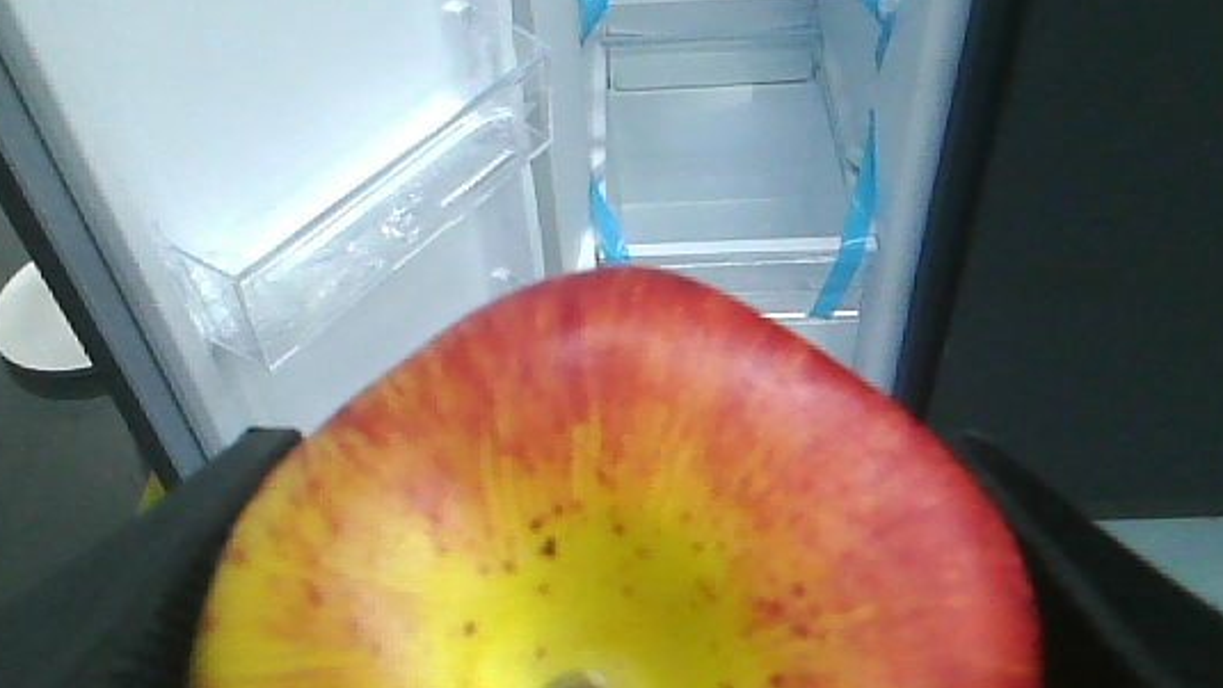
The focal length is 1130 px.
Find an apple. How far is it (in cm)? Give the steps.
Position in the image: (620, 558)
Edge pixels: (229, 541), (1016, 541)
Size in the image = 1016 − 229 = 787 px
Physical size ≈ 6.4 cm
Depth = focal length × physical size ÷ size in the image = 1130 × 6.4 ÷ 787 = 9.2 cm
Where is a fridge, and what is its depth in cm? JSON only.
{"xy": [337, 28], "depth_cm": 70.3}
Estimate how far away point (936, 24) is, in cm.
95.9
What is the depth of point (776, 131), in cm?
141.2
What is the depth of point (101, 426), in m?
1.513
